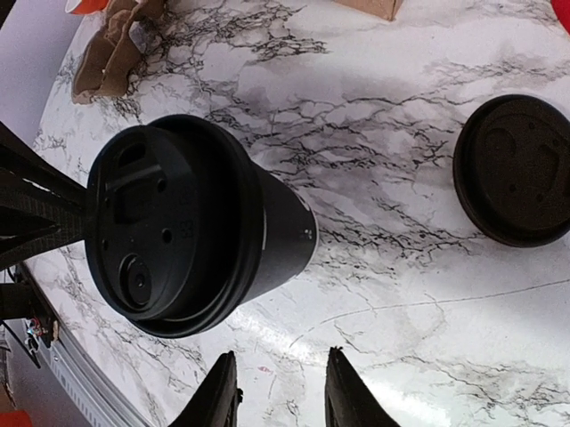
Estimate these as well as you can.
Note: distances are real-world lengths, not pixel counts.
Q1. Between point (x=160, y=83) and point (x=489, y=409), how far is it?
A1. 15.6 inches

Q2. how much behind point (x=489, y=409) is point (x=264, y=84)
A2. 3.8 inches

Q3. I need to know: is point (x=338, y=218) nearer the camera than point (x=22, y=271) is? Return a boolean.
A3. true

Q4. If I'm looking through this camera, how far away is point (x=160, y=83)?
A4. 11.3 inches

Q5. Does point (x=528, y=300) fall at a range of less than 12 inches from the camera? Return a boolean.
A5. true

